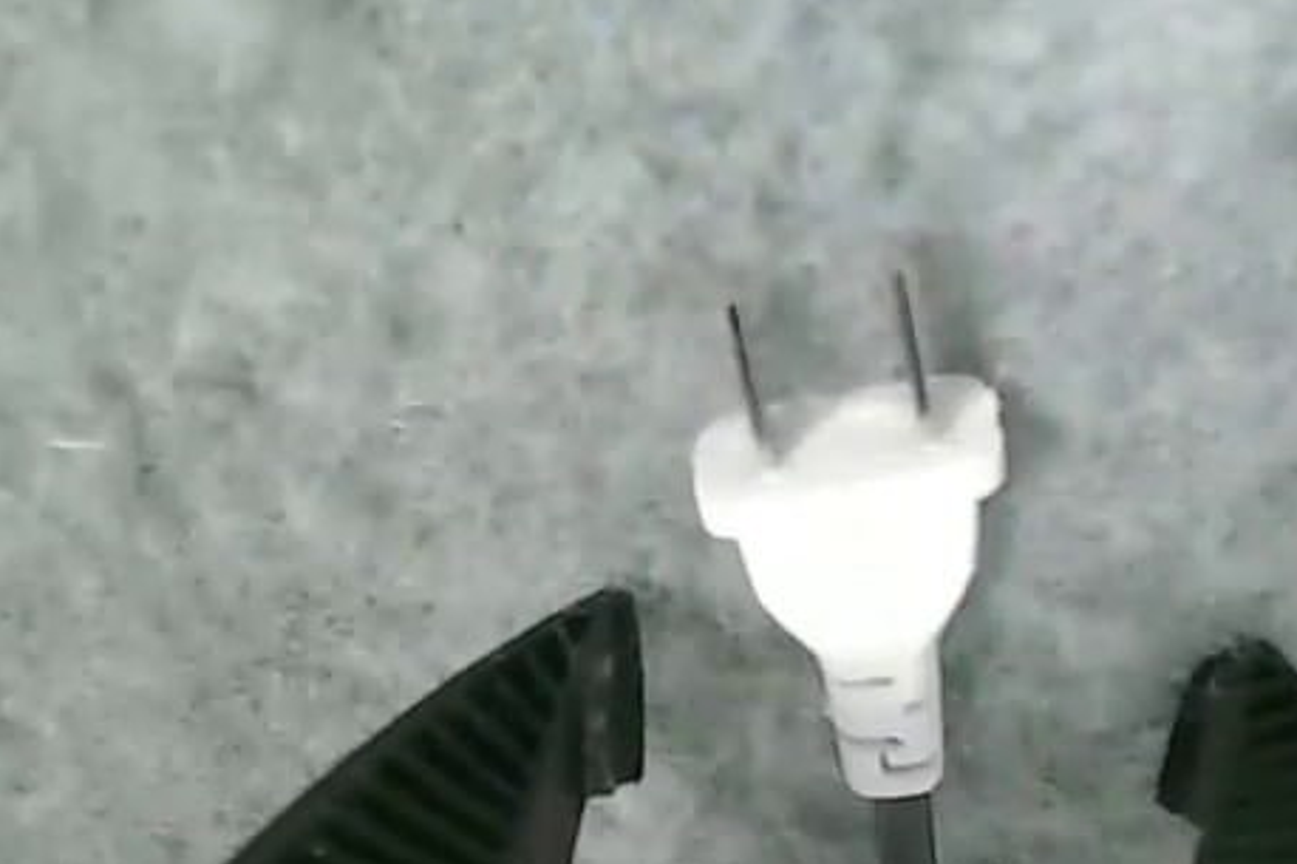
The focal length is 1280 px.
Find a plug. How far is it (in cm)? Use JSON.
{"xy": [845, 497], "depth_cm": 12.3}
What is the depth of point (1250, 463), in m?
0.13
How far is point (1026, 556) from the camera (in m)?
0.14
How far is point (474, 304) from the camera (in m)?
0.12
